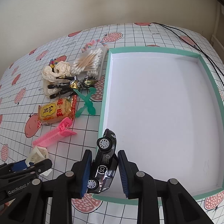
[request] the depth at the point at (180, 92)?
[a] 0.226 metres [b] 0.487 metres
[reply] a
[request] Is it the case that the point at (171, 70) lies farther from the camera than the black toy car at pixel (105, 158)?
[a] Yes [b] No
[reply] a
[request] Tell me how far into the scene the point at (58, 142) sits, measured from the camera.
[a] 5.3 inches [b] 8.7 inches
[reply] b
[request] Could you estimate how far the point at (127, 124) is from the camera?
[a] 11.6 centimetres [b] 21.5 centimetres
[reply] b
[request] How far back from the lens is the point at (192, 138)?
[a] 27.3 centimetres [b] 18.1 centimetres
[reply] b
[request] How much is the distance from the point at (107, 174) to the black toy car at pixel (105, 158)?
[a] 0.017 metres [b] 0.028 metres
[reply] a
